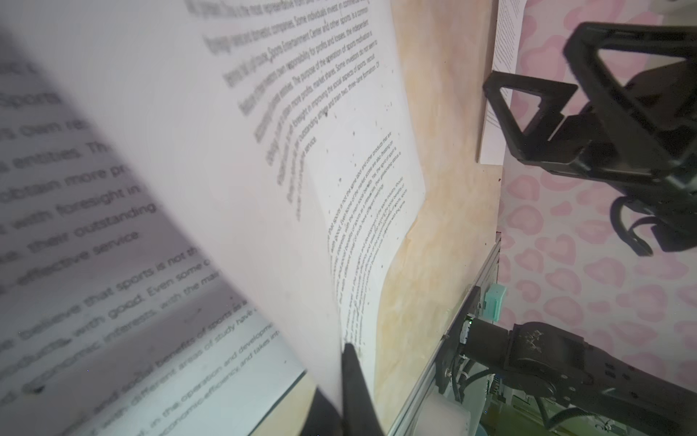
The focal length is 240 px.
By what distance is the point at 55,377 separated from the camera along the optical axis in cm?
7.2

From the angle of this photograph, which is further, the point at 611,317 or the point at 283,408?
the point at 611,317

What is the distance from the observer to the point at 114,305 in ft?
0.260

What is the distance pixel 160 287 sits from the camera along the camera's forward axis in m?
0.088

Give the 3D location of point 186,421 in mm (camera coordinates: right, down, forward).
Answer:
(-64, 80, 101)

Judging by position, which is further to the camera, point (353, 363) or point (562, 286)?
point (562, 286)

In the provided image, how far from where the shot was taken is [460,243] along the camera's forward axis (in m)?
0.362

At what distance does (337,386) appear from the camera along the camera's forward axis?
7.0 centimetres

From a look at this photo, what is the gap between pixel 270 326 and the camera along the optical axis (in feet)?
0.416

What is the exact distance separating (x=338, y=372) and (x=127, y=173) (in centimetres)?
8.9

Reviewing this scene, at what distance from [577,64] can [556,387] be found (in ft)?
1.184

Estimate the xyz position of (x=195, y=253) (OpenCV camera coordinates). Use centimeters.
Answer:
(-5.7, 1.4, 9.6)

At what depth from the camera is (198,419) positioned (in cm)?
10.5

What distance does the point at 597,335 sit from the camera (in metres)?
0.563

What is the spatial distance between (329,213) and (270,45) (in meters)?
0.081

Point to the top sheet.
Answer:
[264, 151]

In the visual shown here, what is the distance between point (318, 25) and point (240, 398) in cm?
17.4
